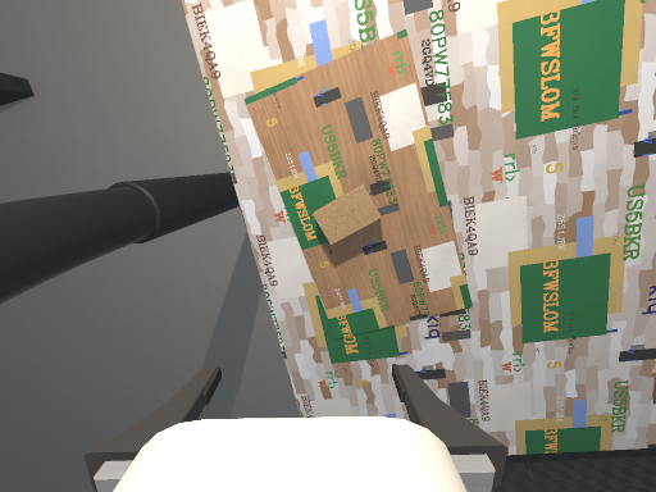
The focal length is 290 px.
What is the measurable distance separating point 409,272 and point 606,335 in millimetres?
296

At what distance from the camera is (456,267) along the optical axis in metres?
0.402

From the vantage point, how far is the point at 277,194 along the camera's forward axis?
40.2 centimetres

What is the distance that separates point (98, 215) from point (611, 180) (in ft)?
1.982

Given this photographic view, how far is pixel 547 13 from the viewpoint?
314mm

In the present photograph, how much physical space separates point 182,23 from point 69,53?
0.463 m

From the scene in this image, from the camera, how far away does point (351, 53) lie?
34.1 centimetres

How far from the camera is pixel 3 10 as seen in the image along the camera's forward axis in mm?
1051

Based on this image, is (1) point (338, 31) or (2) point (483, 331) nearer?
(1) point (338, 31)

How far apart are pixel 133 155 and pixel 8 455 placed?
2.150m

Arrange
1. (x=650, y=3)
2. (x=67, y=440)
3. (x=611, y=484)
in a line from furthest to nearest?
1. (x=67, y=440)
2. (x=611, y=484)
3. (x=650, y=3)

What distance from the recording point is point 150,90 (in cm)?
107.6

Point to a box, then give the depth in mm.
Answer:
(347, 214), 367 mm

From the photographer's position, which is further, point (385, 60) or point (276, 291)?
point (276, 291)

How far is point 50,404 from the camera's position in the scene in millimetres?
1612

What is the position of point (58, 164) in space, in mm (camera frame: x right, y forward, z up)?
(-1129, 1199, 341)

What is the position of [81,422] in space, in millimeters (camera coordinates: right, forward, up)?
(-1401, 1627, -1001)

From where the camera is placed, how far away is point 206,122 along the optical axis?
3.569ft
